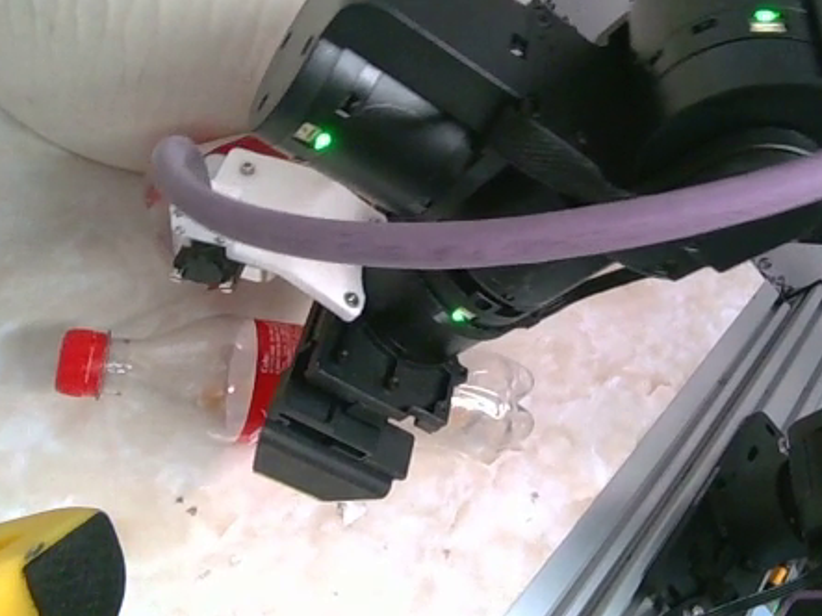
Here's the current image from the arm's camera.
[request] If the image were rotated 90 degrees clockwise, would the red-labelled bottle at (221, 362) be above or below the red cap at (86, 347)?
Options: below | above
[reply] below
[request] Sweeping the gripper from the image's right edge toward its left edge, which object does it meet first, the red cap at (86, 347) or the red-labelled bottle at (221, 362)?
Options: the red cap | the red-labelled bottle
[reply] the red-labelled bottle
